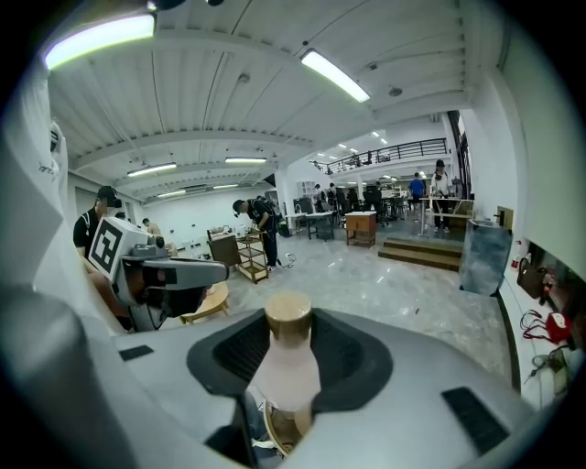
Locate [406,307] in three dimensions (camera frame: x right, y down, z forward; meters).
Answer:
(1.166, 0.695, 1.108)

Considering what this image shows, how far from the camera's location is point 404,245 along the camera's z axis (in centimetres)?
217.7

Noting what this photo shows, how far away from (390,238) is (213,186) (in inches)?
238.12

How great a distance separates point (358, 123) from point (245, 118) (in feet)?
7.608

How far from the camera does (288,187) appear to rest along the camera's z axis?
15.924 feet

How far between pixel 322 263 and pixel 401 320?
1600 mm

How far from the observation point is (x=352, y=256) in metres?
2.531

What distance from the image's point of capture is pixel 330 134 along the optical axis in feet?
9.724

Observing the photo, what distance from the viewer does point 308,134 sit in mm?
2908

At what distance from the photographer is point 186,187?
4.451 meters

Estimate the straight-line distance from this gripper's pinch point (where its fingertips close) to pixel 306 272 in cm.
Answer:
220.2

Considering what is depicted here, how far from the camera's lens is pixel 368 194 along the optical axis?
10.637 feet

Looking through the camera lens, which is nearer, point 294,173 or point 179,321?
point 179,321

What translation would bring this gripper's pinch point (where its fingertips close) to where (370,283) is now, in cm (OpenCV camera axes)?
(102.1, 52.5, 155.0)

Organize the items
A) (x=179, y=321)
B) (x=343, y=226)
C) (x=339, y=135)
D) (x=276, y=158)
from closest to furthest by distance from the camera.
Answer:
1. (x=179, y=321)
2. (x=339, y=135)
3. (x=343, y=226)
4. (x=276, y=158)

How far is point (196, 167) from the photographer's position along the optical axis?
3305mm

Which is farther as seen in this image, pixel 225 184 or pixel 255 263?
pixel 225 184

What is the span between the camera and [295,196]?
197.16 inches

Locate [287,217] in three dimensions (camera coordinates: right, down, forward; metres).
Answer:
(-0.196, -0.763, 4.714)

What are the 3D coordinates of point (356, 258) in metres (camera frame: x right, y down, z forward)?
(1.161, 0.350, 2.418)

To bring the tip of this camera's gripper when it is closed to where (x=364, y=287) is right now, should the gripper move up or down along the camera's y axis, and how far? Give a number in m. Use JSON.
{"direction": "down", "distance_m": 0.549}

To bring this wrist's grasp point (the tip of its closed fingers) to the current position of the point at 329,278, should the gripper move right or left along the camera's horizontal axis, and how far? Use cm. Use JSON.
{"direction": "right", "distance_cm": 52.9}

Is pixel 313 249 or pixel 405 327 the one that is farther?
pixel 313 249

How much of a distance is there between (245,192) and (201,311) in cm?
519.4

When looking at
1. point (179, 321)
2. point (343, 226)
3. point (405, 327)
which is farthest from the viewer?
point (343, 226)

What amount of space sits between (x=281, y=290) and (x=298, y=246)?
1.864m

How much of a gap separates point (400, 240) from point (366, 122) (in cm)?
255.3
